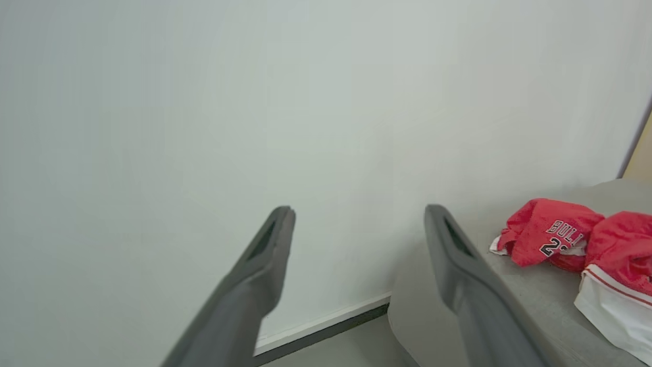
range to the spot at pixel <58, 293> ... 45.7 centimeters
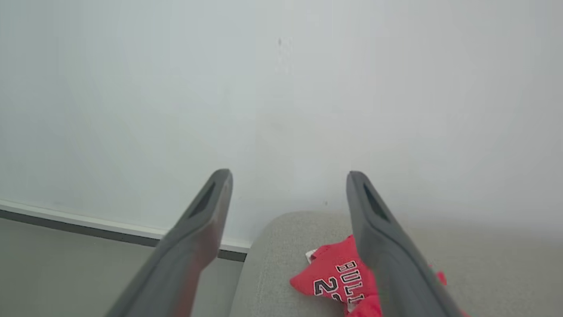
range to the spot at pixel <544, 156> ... 53.6 centimeters
